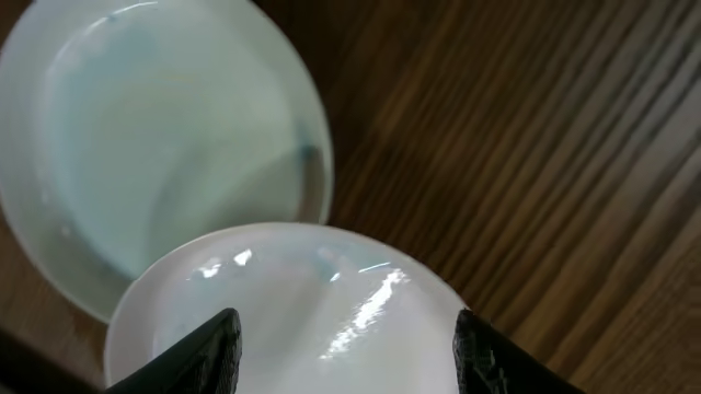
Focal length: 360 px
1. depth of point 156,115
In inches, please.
7.4
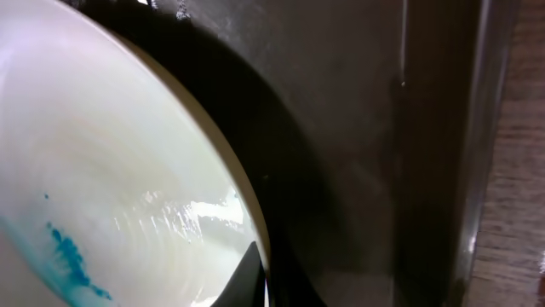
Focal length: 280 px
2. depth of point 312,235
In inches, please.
3.6
